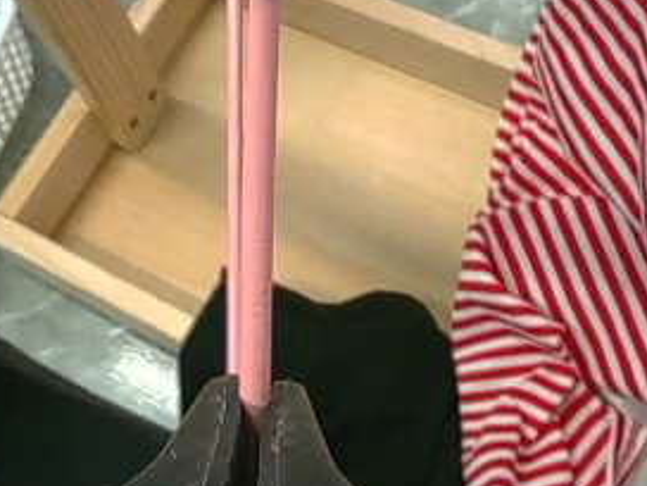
Input: Compute the depth of the surface at (384, 13) in camera coordinates. Report lengths in cm. Digits only.
Output: 55.8
Input: Which is nearer to the camera, would you say: the surface at (15, 84) or the surface at (381, 341)?
Output: surface at (381, 341)
Input: Report the point-to-point distance between the surface at (15, 84) and the surface at (286, 20). Report lengths in cm. Digits only.
Output: 17.7
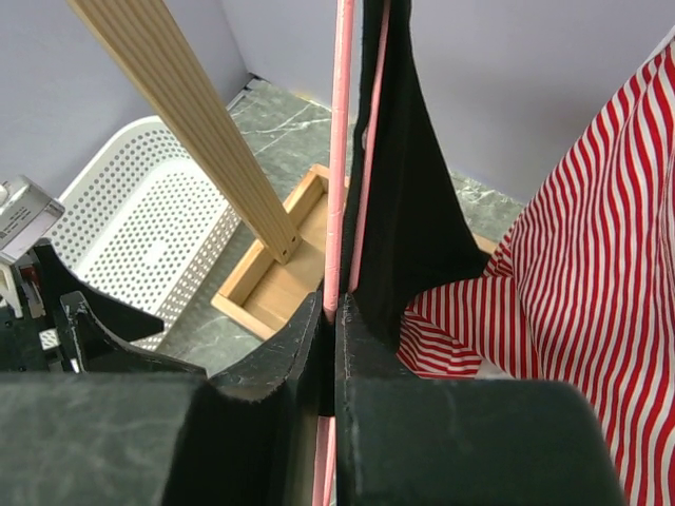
Input: Compute the depth of the surface at (104, 85) in camera coordinates. Report lengths in cm. Digits only.
Output: 58.1
Input: Which is nearer to the camera, would you say: the surface at (499, 28) or the surface at (13, 272)?
Output: surface at (13, 272)
Input: Report the point-to-point distance between the surface at (545, 294) and the surface at (13, 272). Report lengths in cm. Digits only.
Output: 33.9
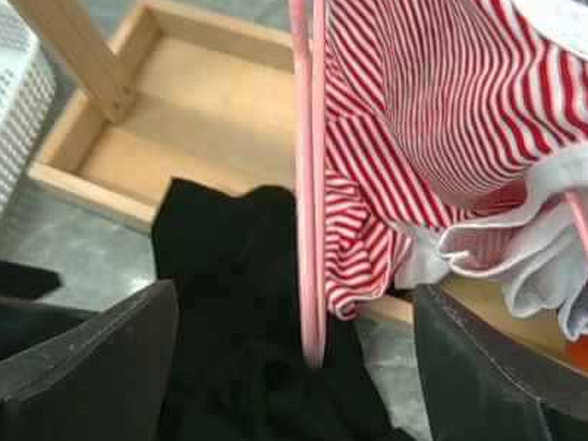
Input: Compute the depth of the surface at (544, 227) in camera coordinates. Report lengths in cm. Digits only.
Output: 23.9
Input: Which is nearer to the camera, would you say: the surface at (220, 365) or the surface at (450, 101)?
Output: surface at (450, 101)
Input: Report the point-to-point distance between the surface at (544, 227) and the surface at (145, 65). Report lengths in cm. Digits only.
Output: 52.9
